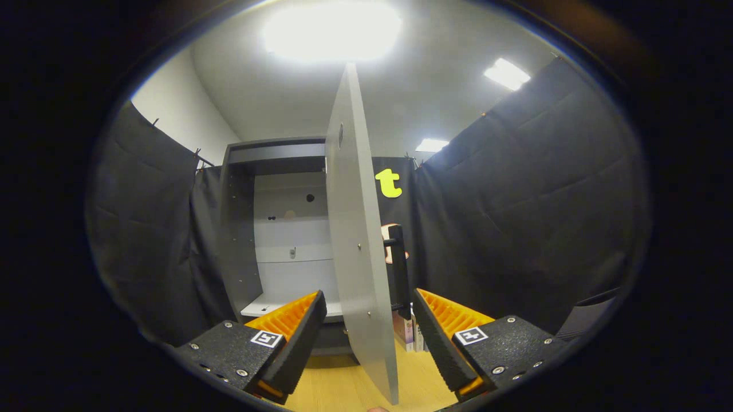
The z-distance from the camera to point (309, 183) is twenty-five centimetres.
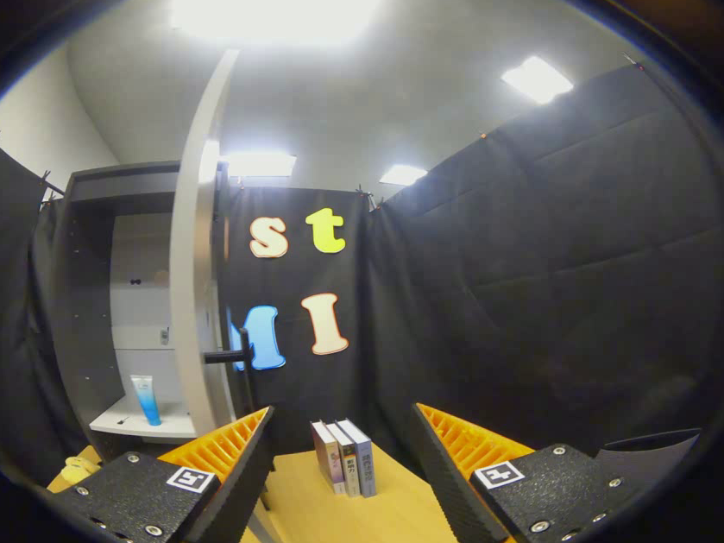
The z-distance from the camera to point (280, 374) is one hundred thirty centimetres.
